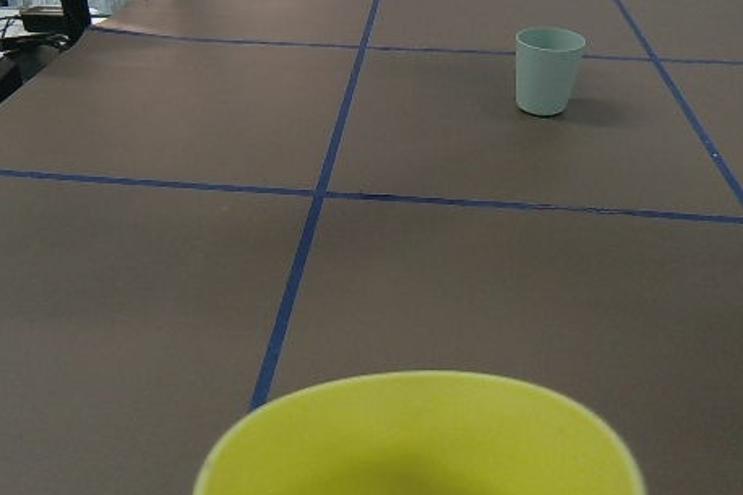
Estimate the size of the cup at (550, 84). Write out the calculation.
Actual span ≈ 10.4 cm
Endpoints: (550, 28), (550, 116)
Span in the image = 116 - 28 = 88 px
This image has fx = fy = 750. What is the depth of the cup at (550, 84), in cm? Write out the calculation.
Distance from the camera = focal length × actual span / span in the image = 750 × 10.4 / 88 = 88.6 cm
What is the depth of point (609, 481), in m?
0.15
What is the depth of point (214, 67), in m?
0.98
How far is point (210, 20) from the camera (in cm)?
113.6
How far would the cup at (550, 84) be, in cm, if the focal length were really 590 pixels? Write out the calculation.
Distance from the camera = focal length × actual span / span in the image = 590 × 10.4 / 88 = 69.7 cm
